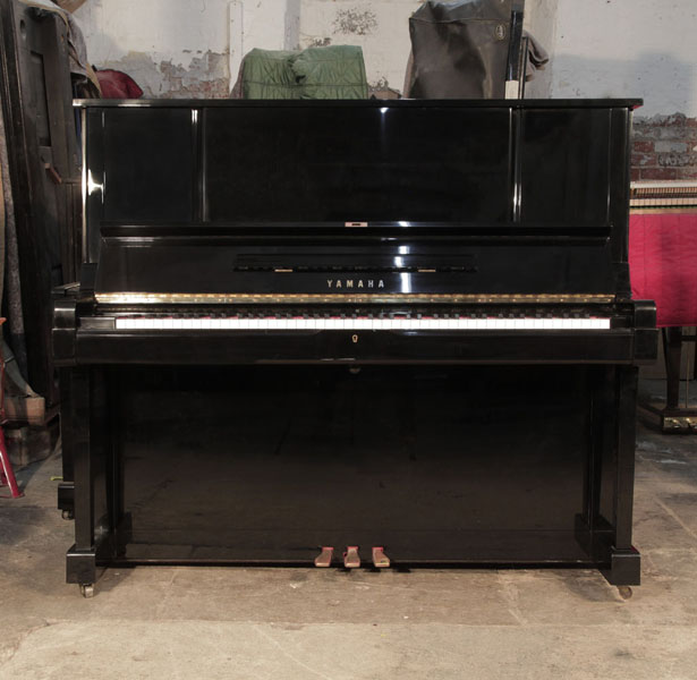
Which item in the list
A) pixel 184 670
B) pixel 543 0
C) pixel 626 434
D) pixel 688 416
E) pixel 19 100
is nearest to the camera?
pixel 184 670

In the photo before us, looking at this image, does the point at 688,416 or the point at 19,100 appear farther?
the point at 688,416

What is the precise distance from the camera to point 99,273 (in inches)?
92.1

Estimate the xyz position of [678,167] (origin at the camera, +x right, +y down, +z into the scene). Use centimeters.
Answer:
(218, -114, 518)

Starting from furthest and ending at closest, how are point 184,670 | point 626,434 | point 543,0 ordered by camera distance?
point 543,0 > point 626,434 > point 184,670

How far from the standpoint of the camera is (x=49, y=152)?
3.88m

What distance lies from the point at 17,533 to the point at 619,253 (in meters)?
2.35

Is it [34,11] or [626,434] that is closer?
[626,434]

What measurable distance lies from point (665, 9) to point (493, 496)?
395cm

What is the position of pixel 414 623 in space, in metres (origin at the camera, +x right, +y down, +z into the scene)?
(0.19, 0.82, 2.27)

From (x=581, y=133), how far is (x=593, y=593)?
1447 millimetres

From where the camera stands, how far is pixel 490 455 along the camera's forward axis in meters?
2.54

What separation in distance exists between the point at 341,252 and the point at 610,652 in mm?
1353

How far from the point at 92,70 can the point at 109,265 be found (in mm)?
2541

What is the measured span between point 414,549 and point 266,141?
142 cm

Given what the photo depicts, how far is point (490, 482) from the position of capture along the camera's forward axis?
256cm

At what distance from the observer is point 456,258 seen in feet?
7.80

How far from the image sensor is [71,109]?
159 inches

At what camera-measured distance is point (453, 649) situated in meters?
2.13

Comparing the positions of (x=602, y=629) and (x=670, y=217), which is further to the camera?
(x=670, y=217)

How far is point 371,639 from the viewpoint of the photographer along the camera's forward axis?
2182 mm

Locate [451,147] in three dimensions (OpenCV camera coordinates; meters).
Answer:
(0.33, -0.61, 2.51)

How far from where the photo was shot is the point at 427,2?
3.01 meters
